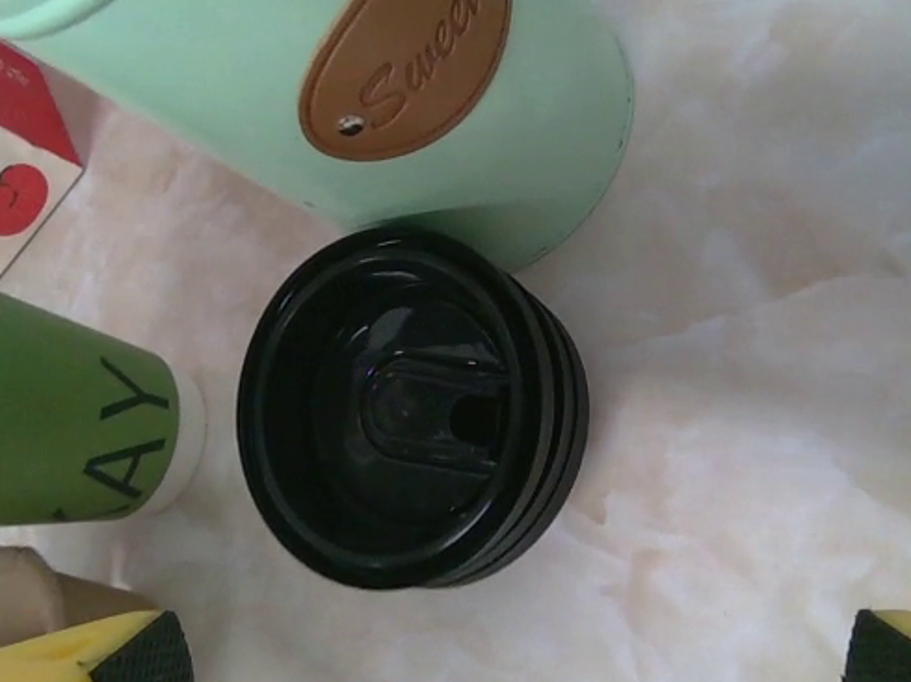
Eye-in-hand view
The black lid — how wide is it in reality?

approximately 9.4 cm

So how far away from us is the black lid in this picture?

approximately 19.9 cm

